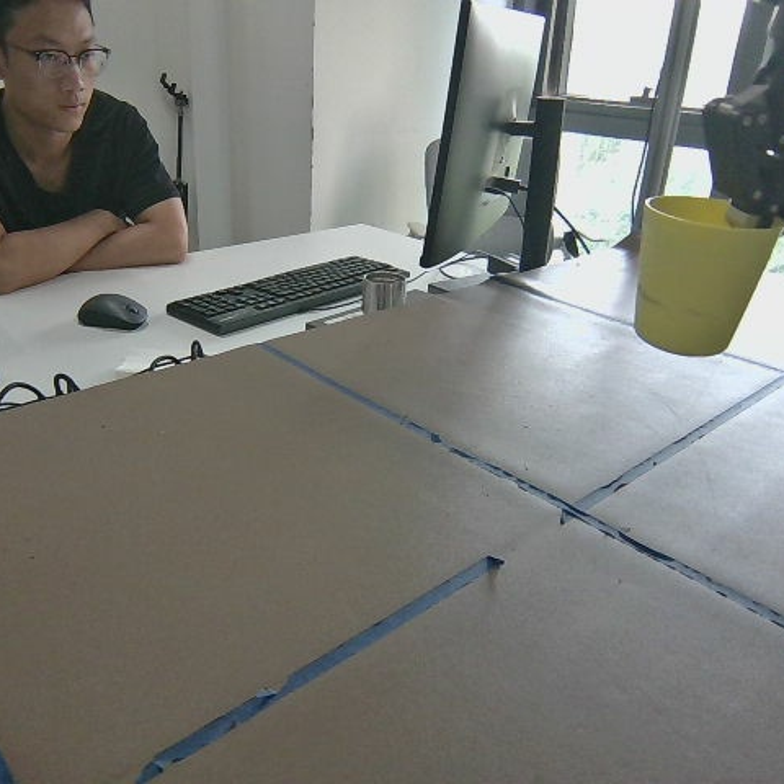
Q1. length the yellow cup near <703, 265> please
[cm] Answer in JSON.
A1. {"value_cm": 11.5}

